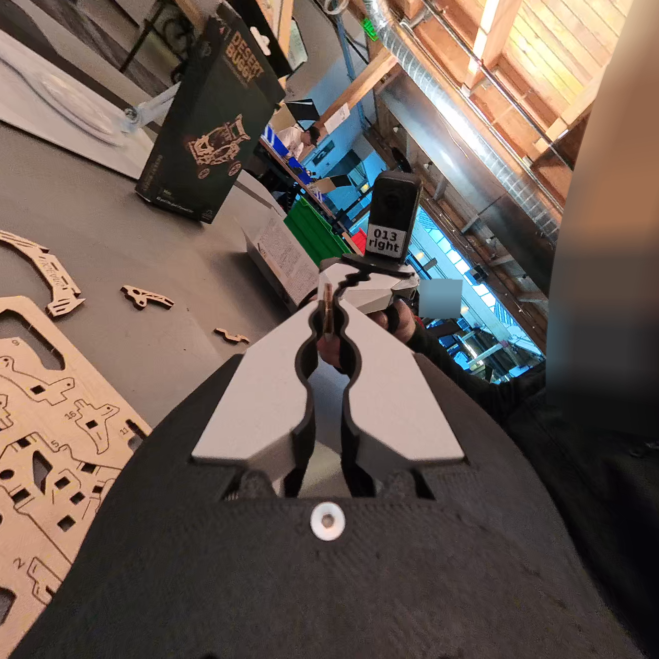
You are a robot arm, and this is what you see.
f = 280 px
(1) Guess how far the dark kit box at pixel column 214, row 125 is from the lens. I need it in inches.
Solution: Approximately 11.1 inches.
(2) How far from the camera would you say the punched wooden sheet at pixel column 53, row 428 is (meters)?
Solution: Roughly 0.113 meters from the viewpoint.
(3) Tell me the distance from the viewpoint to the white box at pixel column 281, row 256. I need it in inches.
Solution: Depth: 15.6 inches.
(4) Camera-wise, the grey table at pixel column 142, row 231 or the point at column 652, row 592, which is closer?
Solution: The point at column 652, row 592, it seems.
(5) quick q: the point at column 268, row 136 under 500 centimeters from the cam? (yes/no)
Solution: yes
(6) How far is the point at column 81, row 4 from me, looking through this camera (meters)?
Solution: Looks like 3.088 meters.
